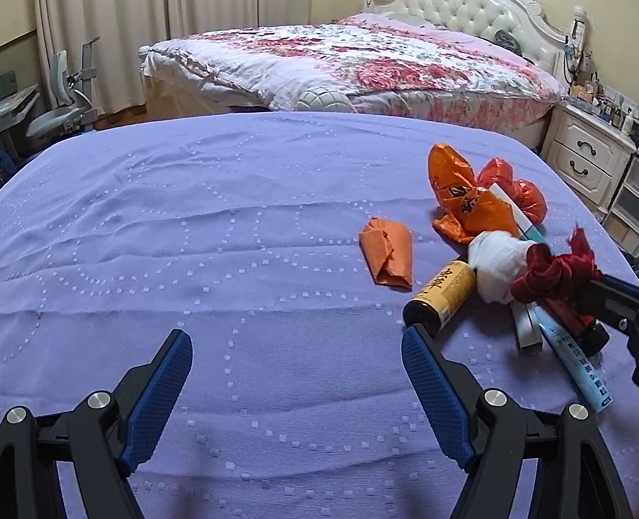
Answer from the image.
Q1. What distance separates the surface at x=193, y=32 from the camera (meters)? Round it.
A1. About 2.01 m

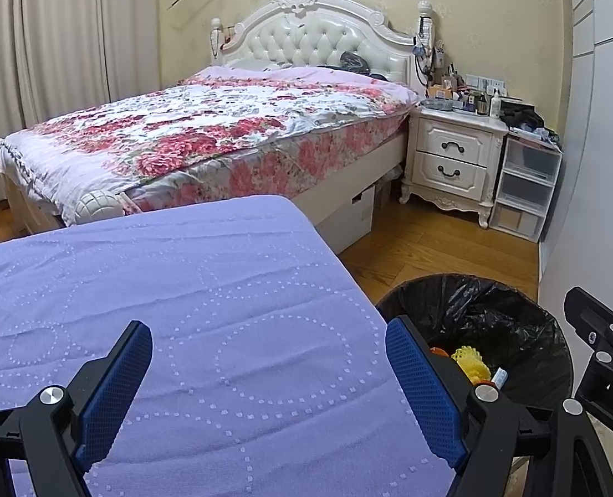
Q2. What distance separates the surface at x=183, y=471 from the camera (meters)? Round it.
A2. About 0.17 m

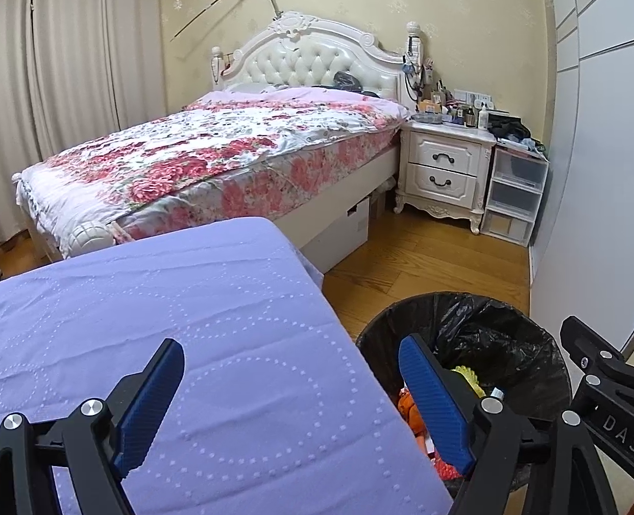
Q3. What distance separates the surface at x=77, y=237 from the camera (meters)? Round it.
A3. About 0.41 m

